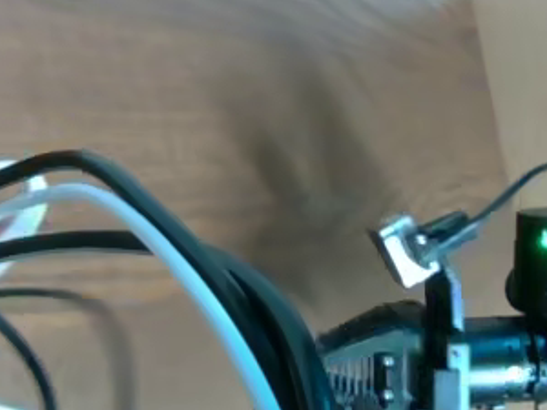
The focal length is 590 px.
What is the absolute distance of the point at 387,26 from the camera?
708 mm

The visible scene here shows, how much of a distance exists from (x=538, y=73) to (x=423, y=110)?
0.870ft

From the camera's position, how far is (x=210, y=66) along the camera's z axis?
471mm

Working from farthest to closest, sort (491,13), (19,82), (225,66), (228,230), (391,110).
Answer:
(491,13), (391,110), (225,66), (228,230), (19,82)

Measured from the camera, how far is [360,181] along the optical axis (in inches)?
23.77

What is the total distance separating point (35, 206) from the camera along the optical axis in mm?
341

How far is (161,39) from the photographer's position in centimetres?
43.7

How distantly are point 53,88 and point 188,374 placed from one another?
202 millimetres

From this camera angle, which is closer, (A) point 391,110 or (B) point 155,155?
(B) point 155,155

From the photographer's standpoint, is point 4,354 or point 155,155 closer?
point 4,354

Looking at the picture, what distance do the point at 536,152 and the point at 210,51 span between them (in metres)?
0.626

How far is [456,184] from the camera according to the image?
30.96 inches

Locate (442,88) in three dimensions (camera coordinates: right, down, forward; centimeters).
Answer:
(23.2, -16.0, 80.0)

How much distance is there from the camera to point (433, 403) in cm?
33.0

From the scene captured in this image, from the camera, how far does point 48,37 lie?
14.55 inches

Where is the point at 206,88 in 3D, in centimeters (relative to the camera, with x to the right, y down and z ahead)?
(-5.0, -8.9, 46.3)

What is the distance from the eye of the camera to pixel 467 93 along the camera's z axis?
2.839 ft

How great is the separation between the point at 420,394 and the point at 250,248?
0.599ft

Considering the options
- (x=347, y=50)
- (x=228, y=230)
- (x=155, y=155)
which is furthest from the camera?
(x=347, y=50)

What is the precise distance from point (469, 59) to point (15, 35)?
2.342 ft

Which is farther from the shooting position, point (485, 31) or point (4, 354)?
point (485, 31)

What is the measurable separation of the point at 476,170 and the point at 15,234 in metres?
0.683

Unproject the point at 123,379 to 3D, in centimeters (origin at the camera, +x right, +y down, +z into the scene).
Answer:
(-9.1, 10.7, 36.6)
